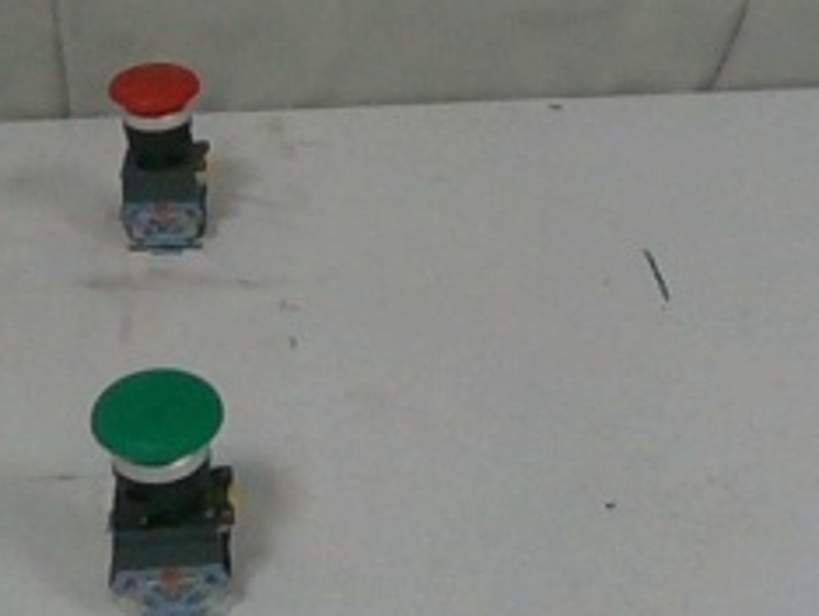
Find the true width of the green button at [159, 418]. 3.5 cm.
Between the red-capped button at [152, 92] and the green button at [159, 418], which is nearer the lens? The green button.
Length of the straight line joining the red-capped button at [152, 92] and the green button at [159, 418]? 21.0 cm.
